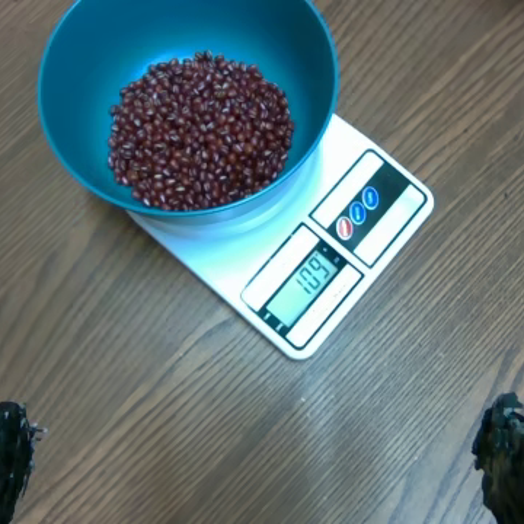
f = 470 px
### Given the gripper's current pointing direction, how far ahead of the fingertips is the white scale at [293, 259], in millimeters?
Around 214 mm forward.

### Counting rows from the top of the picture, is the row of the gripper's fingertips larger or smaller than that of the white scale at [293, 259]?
The row number is larger for the gripper's fingertips.

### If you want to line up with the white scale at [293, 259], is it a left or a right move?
Right, judging by the image.

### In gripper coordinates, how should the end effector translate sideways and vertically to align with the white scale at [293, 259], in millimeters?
It's 22 mm right and 65 mm down in the gripper's frame.

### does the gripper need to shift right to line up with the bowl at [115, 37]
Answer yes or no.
no

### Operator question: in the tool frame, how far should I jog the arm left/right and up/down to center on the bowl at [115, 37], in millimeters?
To center the bowl at [115, 37] on the tool axis, the gripper moves 93 mm left and 70 mm up.

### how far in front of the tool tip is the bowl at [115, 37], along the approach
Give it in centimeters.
Something like 26.4 cm.

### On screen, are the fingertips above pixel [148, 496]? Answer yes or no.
Yes.

